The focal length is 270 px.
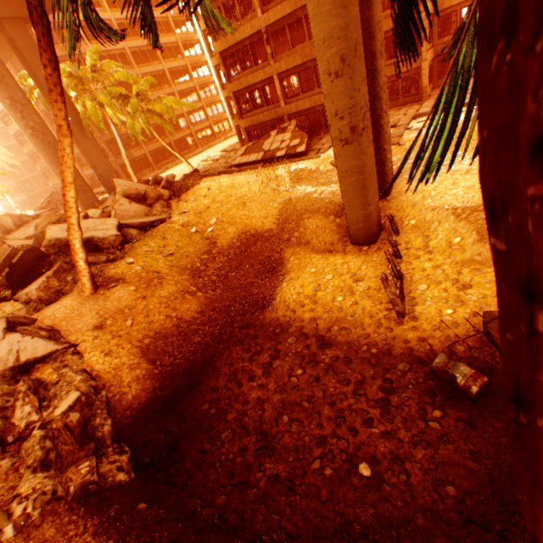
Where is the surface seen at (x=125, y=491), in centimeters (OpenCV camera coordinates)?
(-286, 430, 530)

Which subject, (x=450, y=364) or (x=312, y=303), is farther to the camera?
(x=312, y=303)

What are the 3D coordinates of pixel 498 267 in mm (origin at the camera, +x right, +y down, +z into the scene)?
(456, -8, 546)

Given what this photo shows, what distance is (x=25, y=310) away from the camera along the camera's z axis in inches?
396

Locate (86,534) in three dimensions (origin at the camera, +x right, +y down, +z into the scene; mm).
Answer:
(-3118, 4431, 4566)

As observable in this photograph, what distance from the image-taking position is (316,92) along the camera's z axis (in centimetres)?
2156

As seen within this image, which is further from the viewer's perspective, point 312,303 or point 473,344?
point 312,303

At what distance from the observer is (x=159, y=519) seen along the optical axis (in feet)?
16.1

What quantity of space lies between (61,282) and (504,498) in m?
13.8

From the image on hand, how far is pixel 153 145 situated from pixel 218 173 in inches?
876

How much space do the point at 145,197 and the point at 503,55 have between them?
18825mm

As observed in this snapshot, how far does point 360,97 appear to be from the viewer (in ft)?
29.3

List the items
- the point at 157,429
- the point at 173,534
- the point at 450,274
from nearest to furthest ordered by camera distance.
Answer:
the point at 173,534 → the point at 157,429 → the point at 450,274

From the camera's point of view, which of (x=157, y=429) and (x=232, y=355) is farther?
(x=232, y=355)

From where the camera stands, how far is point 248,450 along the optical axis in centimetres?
614

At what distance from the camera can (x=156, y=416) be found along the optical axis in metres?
7.18

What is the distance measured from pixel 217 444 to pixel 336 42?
11.4 m

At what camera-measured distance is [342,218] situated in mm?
13391

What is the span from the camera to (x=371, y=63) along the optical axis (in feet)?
33.6

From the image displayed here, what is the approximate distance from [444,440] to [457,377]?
1241 millimetres

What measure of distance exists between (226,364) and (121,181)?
15267mm

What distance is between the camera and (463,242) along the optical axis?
380 inches

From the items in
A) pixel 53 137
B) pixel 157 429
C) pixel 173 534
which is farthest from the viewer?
pixel 53 137
